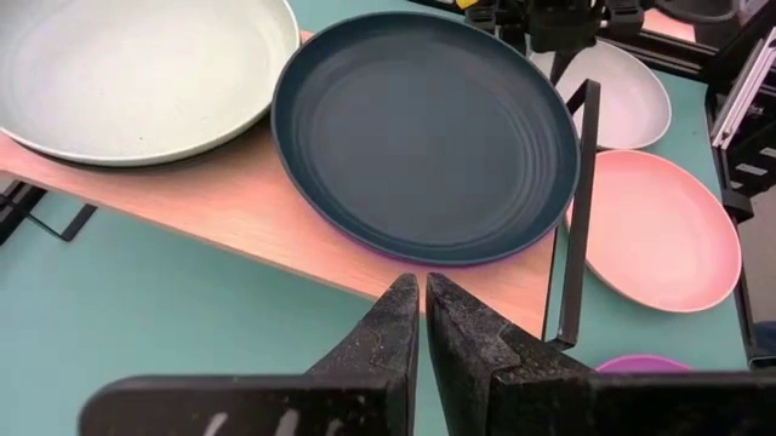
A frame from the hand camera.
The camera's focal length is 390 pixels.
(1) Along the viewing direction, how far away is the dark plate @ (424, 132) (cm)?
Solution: 28.0 centimeters
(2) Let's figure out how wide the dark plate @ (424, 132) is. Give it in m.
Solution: 0.198 meters
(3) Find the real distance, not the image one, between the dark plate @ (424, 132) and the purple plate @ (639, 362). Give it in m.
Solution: 0.296 meters
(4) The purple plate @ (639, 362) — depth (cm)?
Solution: 36.2 centimeters
